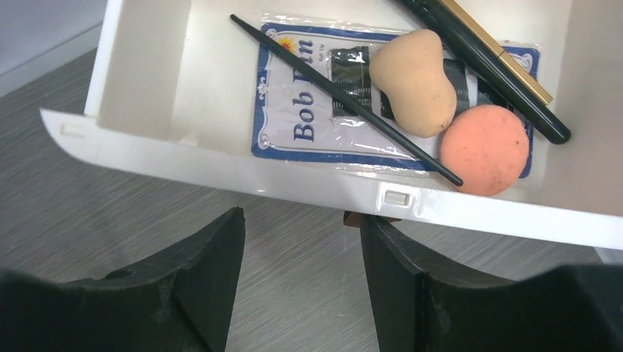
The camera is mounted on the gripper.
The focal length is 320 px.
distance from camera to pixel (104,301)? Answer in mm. 47
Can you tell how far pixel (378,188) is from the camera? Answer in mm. 131
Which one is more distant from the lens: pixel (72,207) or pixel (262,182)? pixel (72,207)
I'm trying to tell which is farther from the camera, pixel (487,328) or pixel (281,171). pixel (281,171)
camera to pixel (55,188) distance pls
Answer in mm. 327
